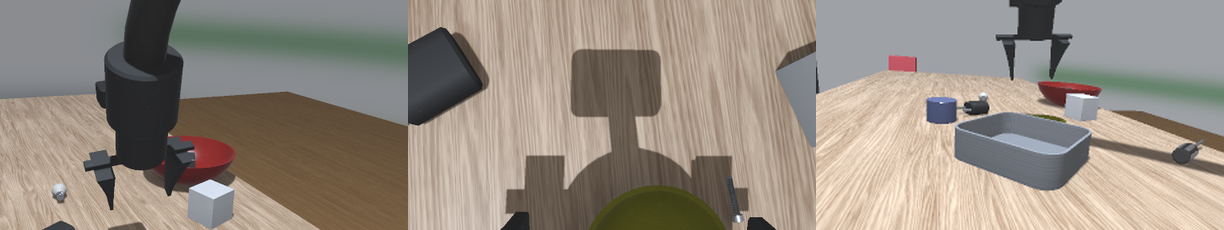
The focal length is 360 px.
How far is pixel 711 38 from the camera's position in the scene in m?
0.227

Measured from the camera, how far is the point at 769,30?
0.233 m

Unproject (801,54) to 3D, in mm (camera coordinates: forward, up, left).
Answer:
(233, 39, -120)

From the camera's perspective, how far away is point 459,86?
7.16 inches

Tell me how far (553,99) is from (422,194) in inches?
3.42

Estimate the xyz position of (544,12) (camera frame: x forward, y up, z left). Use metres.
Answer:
(0.217, 0.061, 0.040)

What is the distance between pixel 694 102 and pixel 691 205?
0.062 metres

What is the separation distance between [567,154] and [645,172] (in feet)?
0.152

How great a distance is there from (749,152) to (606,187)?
0.089 meters

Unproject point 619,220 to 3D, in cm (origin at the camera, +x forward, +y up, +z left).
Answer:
(19.6, -5.7, -0.4)

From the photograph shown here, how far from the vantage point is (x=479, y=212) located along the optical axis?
19.5 cm

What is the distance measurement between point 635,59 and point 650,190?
0.079 metres

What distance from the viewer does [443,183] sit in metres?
0.195

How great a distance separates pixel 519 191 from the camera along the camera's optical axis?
0.199 metres

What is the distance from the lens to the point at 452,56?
0.592 feet

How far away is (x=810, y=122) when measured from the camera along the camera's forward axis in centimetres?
21.5

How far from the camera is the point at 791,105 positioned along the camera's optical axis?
8.89 inches
